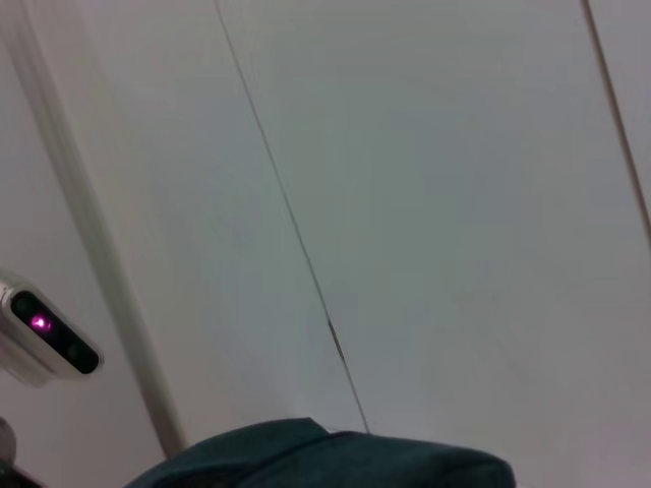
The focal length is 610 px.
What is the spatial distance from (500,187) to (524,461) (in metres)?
0.217

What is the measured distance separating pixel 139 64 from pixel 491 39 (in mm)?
609

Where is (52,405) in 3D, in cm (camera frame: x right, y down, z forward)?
(-57.4, 32.7, 127.5)

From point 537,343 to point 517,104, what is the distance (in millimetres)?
164

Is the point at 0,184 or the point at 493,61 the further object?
the point at 0,184

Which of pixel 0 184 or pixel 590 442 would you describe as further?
pixel 0 184

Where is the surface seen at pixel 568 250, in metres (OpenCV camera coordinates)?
(0.146, 0.003, 0.384)

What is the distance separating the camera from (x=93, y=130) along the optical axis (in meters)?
1.131

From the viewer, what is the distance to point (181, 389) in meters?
1.195

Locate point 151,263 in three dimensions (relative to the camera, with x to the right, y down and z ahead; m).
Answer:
(-0.322, 0.032, 1.098)

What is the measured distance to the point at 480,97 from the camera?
0.401 metres

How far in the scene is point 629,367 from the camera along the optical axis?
1.242 ft

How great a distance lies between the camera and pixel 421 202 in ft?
1.571

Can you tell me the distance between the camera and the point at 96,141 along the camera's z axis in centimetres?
113.3

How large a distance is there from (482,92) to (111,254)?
1.079 metres

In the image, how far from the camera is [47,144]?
131.5 cm

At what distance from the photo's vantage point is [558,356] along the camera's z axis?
0.417 m

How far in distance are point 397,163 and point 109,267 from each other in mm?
1010

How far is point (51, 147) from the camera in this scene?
131.7 cm

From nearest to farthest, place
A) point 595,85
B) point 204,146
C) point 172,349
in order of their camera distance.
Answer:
1. point 595,85
2. point 204,146
3. point 172,349

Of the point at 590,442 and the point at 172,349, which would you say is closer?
the point at 590,442

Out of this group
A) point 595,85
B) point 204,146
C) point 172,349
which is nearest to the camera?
point 595,85

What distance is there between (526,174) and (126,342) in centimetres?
111.9
